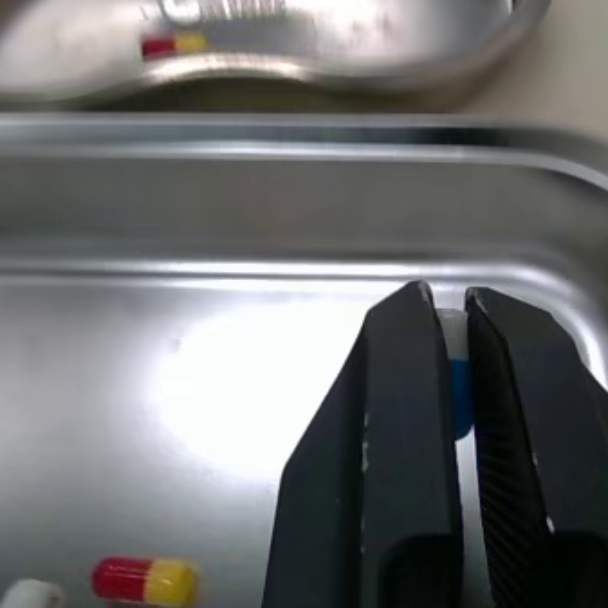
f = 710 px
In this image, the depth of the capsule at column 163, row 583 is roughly 5 inches.
